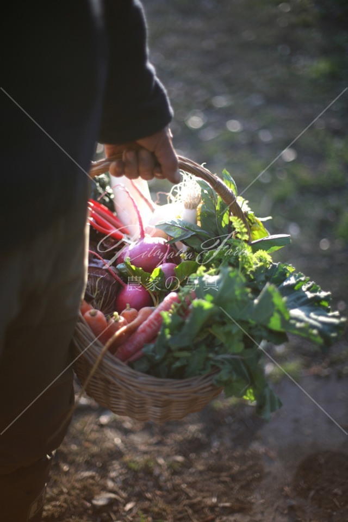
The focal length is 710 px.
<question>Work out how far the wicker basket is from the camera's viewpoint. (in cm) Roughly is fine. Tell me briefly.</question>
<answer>Roughly 93 centimeters from the viewpoint.</answer>
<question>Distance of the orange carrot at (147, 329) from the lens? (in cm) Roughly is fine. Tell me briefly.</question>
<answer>101 centimeters.</answer>
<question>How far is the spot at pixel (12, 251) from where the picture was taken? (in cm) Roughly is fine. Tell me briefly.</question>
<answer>The camera is 78 centimeters from the spot at pixel (12, 251).</answer>
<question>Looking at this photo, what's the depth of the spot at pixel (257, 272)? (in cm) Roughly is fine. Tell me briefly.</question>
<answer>Somewhere near 102 centimeters.</answer>
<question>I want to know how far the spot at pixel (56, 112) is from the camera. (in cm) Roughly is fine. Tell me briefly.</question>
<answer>Estimated at 77 centimeters.</answer>
